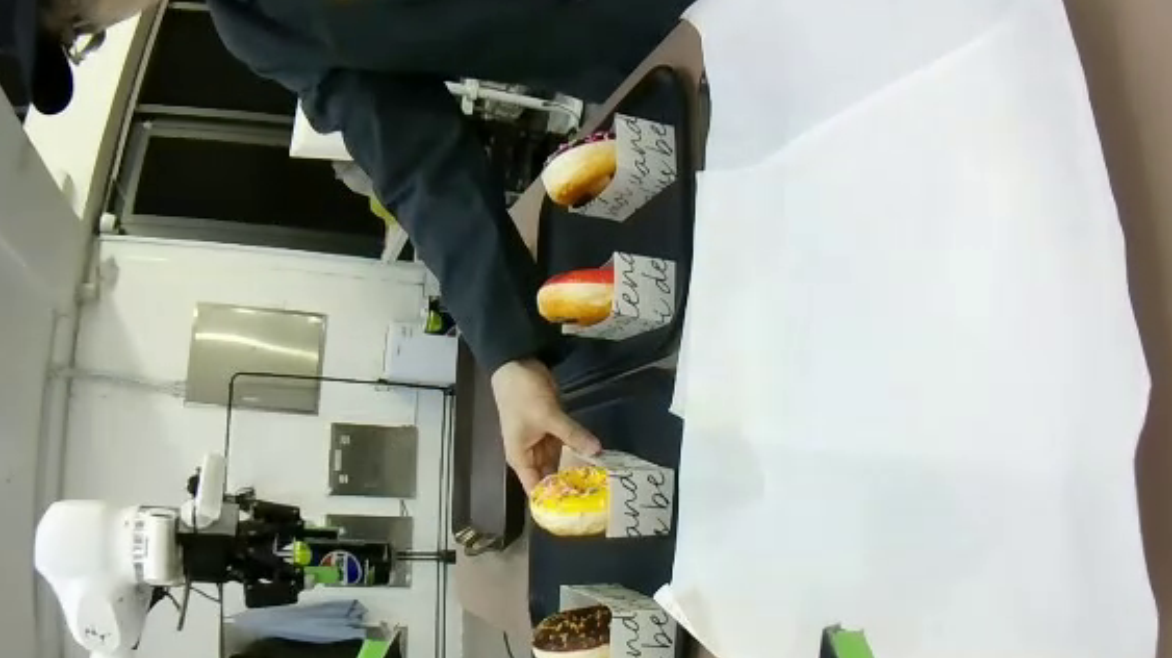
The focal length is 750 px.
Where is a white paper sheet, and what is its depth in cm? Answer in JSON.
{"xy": [914, 396], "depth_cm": 34.6}
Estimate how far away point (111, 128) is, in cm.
301.8
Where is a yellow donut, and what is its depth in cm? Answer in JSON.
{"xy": [569, 504], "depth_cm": 57.7}
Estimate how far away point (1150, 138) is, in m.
0.235
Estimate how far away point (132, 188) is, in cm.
322.1
